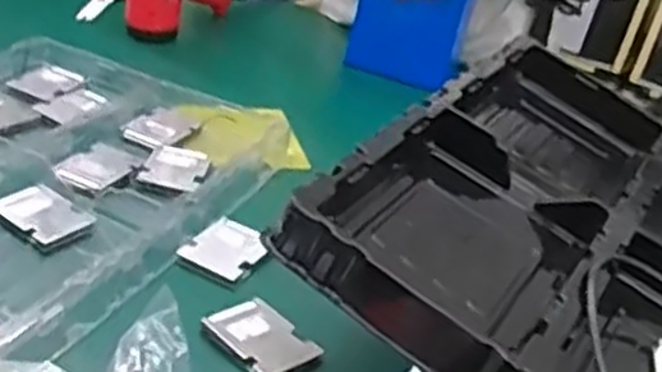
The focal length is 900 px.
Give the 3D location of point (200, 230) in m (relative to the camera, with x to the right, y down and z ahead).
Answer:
(-0.117, 0.040, 0.788)

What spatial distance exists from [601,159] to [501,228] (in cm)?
20.2

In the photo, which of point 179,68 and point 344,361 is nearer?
point 344,361

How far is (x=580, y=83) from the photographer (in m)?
0.91

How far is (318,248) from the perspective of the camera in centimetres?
53.5

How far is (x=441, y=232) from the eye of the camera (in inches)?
25.83

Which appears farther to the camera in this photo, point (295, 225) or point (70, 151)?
point (70, 151)

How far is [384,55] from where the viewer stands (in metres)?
1.19

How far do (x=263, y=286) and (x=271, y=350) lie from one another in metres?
0.09

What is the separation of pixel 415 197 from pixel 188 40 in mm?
725

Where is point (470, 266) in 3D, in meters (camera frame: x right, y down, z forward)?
(0.097, 0.057, 0.640)

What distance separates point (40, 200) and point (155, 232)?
4.85 inches

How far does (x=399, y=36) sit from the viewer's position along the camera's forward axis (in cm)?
117.8

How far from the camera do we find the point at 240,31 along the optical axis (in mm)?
1385

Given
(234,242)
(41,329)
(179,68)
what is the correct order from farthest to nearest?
(179,68) → (234,242) → (41,329)

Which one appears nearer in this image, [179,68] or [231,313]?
[231,313]

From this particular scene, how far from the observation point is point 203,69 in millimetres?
1374

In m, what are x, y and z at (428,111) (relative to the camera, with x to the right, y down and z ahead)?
(0.073, -0.056, 0.702)

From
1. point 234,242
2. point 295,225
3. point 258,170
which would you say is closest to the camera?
point 295,225

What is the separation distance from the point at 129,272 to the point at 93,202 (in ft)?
0.35

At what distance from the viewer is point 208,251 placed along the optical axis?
765 millimetres

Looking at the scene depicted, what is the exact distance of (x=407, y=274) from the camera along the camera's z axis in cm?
59.7

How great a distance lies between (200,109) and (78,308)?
360 millimetres
